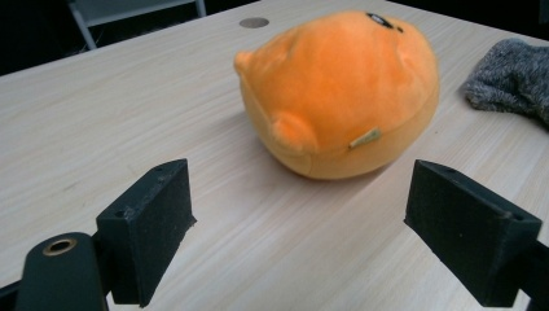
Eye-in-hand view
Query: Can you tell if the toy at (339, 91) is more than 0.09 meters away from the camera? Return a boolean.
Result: True
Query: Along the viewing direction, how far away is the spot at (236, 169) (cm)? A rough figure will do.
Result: 24 centimeters
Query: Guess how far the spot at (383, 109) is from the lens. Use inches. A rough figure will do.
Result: 7 inches
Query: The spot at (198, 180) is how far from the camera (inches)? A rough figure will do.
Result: 9 inches
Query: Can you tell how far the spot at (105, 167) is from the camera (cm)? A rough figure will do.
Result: 24 centimeters
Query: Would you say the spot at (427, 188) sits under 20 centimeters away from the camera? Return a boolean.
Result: True
